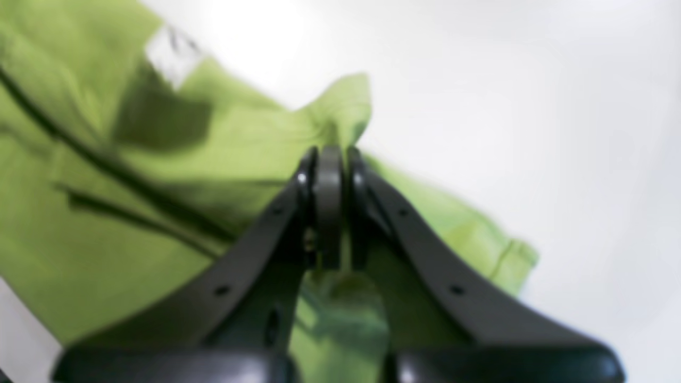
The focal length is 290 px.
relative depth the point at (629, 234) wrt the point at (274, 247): 0.12 metres
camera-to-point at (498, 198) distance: 0.18 metres
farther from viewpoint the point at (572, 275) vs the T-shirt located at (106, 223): the point at (572, 275)
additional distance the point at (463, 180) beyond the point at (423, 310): 0.12 metres
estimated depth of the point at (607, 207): 0.19 metres
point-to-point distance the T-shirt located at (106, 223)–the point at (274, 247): 0.12 metres
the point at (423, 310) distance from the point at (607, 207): 0.21 metres
